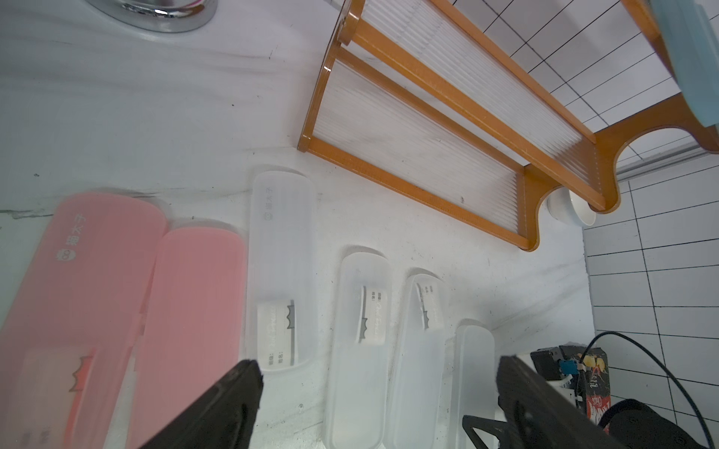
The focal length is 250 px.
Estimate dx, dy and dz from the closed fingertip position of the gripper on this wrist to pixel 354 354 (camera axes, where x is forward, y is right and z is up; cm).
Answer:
(22.5, -2.0, -10.3)

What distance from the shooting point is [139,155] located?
0.26m

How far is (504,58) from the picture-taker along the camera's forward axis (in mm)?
357

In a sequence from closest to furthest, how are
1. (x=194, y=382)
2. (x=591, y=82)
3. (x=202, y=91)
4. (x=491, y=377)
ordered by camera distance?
(x=194, y=382) → (x=202, y=91) → (x=491, y=377) → (x=591, y=82)

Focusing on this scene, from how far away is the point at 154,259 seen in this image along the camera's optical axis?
9.32 inches

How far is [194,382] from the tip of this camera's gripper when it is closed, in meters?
0.23

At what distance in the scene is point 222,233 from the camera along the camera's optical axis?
26.9 centimetres

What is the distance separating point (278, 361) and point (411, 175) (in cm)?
31.6

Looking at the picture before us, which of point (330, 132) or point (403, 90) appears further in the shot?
point (403, 90)

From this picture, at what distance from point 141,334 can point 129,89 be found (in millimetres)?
233

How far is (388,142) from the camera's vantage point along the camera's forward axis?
41.5cm

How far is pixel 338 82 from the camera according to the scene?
15.37 inches

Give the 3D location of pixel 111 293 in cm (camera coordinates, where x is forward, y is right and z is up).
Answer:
(21.7, -22.4, -5.5)

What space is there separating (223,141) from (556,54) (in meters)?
0.60

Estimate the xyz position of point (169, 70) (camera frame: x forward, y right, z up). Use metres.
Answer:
(0.287, -0.228, 0.166)

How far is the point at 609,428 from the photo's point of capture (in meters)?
0.24

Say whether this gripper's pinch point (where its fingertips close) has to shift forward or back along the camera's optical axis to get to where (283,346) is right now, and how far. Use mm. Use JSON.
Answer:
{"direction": "forward", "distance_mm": 187}

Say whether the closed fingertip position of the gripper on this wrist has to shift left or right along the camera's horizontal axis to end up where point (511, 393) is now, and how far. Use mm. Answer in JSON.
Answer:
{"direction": "right", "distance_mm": 50}

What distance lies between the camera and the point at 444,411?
369 mm

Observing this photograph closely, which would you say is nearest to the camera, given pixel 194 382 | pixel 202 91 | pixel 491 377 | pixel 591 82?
pixel 194 382

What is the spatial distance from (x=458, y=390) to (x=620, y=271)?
57.8 centimetres

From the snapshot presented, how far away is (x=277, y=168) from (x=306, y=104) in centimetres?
10.7

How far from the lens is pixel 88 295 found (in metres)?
0.21

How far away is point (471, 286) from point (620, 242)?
0.52 meters

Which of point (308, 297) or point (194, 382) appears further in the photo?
point (308, 297)

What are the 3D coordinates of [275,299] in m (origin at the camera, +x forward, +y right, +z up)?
(0.288, -0.108, -0.080)

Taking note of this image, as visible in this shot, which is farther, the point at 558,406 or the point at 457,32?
the point at 457,32
